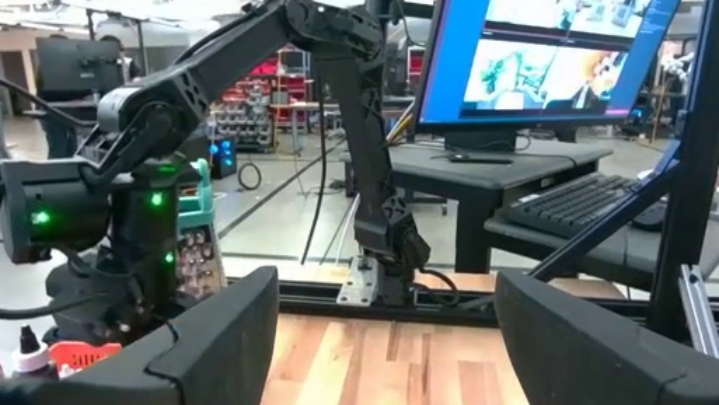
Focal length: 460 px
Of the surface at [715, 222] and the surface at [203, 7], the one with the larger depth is the surface at [203, 7].
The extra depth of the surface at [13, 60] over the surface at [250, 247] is 1.5 m.
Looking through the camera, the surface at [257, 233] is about 3.6 m away.
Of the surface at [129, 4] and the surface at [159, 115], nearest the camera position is the surface at [159, 115].
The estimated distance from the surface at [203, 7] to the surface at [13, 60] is 2.2 m.
